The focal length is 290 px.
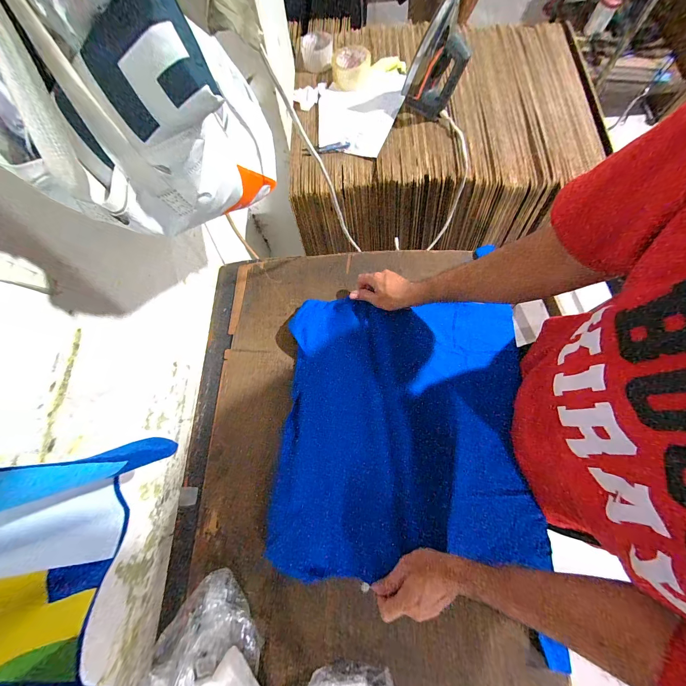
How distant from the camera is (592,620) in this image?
0.32 m

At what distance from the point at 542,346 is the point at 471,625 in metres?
0.47

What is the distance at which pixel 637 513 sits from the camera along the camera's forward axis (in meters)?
0.24

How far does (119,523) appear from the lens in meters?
0.31

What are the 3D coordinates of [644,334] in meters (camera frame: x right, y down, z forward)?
(0.225, -0.007, 0.217)

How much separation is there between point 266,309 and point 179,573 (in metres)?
0.52

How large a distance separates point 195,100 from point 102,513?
38.1 centimetres

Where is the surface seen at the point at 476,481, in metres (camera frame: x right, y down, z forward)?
(0.244, 0.254, 0.532)

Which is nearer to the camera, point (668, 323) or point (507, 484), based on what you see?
point (668, 323)

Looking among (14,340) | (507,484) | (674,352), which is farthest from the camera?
(507,484)

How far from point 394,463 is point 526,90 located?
3.297ft

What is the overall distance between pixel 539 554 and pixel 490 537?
0.250ft

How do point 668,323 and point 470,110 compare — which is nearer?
point 668,323

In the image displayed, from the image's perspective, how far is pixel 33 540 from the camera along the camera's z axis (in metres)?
0.24

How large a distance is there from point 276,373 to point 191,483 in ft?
0.86

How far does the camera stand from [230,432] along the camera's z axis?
57.5cm

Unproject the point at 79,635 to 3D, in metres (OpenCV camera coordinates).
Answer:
(-0.265, 0.293, 0.291)

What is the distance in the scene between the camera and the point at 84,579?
0.28m

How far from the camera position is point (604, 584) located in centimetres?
33.1

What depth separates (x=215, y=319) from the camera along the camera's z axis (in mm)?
673

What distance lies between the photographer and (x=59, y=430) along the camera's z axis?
33.3 cm

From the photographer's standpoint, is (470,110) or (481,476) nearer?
(481,476)

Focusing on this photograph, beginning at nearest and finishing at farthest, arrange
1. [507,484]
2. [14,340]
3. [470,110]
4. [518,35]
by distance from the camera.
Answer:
[14,340] < [507,484] < [470,110] < [518,35]
